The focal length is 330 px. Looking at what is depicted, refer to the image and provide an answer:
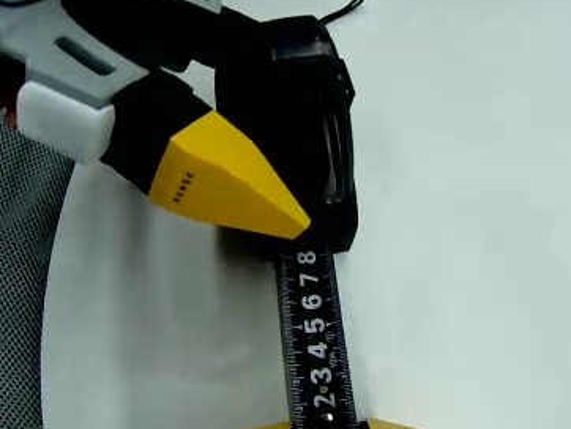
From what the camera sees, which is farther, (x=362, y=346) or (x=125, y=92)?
(x=362, y=346)

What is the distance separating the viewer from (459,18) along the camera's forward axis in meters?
0.247

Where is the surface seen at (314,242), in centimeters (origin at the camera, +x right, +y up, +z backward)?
(1.1, -1.1, -13.1)

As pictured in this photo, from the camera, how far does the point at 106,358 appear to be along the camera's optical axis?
0.148 metres

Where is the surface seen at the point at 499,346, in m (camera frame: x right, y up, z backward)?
(0.093, -0.055, -0.115)

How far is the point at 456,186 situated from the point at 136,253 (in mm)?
178

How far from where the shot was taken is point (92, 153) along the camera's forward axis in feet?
0.283

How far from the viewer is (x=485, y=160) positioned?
6.42 inches

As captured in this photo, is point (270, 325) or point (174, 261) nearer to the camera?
point (270, 325)

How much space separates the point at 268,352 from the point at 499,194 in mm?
142

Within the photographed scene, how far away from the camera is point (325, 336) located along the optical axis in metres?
0.114

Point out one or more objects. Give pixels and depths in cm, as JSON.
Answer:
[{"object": "tape measure case", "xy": [298, 112], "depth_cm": 10.2}]

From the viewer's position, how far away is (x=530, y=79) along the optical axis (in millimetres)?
194

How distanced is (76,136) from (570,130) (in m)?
0.271

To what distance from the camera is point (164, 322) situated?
152mm

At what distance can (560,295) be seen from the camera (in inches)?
4.64

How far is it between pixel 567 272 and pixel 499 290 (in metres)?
0.045
